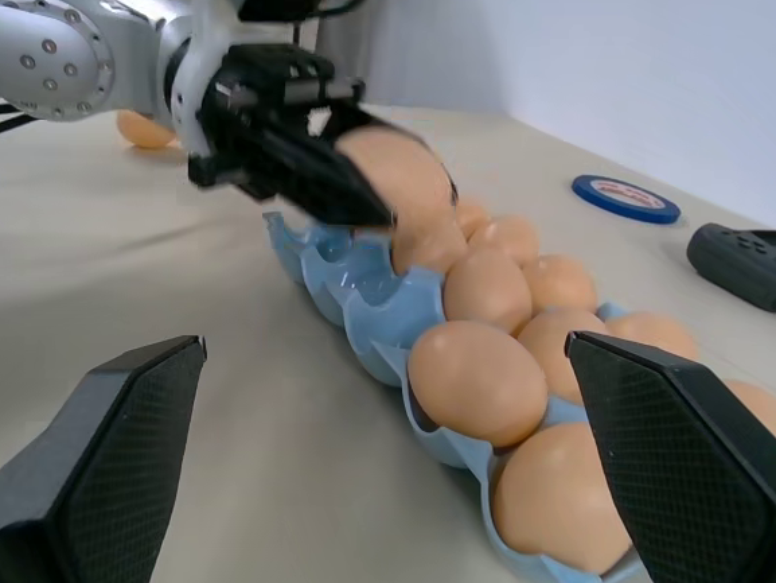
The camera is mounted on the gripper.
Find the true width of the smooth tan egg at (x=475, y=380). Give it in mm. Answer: Just about 49 mm.
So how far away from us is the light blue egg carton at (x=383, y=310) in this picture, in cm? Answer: It's about 22.1 cm away.
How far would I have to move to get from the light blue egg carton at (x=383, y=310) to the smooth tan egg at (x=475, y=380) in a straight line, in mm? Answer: I get 58 mm.
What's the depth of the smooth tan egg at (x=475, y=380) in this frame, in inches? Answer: Estimated at 6.9 in.
